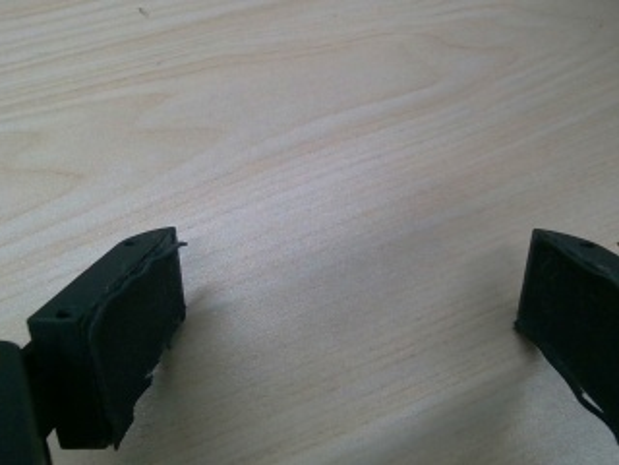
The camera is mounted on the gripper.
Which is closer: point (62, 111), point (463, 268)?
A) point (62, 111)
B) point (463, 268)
B

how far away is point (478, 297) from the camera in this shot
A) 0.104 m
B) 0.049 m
A

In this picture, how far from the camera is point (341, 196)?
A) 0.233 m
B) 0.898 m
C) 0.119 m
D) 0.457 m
C

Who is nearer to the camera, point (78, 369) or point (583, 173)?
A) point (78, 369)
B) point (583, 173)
A

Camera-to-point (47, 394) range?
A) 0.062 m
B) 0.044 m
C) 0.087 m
A

